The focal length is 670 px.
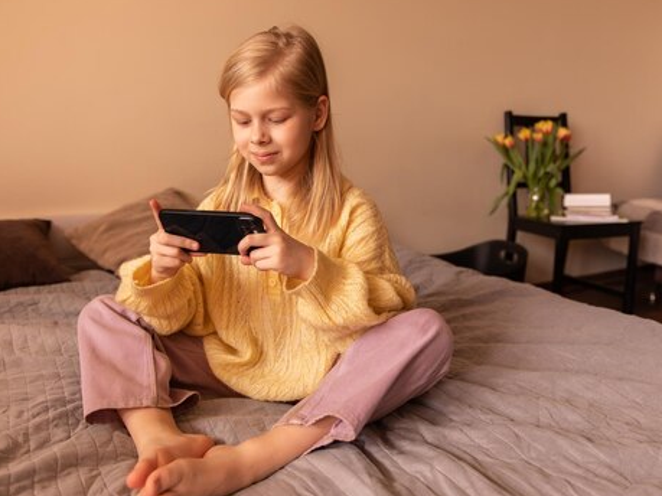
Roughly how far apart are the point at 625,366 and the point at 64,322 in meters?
1.12

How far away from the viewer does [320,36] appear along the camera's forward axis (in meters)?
2.25

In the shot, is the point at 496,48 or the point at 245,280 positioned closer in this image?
the point at 245,280

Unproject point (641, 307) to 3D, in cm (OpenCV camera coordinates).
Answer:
(130, 25, 275)

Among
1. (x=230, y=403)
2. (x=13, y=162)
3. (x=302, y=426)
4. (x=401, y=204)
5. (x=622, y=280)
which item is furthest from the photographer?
(x=622, y=280)

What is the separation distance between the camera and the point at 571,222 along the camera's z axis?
2.43 m

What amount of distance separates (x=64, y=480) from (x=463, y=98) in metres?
2.15

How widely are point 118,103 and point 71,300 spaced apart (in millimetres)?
720

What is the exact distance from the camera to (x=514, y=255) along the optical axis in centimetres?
234

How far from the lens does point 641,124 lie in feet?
10.3

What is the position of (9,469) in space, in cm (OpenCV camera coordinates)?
(-38, 26, 81)

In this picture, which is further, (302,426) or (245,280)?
(245,280)

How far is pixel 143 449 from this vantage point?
0.86 m

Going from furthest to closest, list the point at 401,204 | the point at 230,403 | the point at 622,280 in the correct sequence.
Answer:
the point at 622,280, the point at 401,204, the point at 230,403

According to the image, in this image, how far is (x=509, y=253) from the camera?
2.35 meters

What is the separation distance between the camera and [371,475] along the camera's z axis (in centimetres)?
81

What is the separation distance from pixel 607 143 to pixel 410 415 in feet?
8.02

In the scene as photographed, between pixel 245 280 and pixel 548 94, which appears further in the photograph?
pixel 548 94

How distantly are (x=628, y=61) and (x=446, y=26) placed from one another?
108 centimetres

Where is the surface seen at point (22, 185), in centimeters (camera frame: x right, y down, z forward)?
(-88, -18, 193)

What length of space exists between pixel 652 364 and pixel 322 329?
0.66 m

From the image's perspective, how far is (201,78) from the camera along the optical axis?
208cm

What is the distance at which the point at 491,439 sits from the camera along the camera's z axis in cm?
93
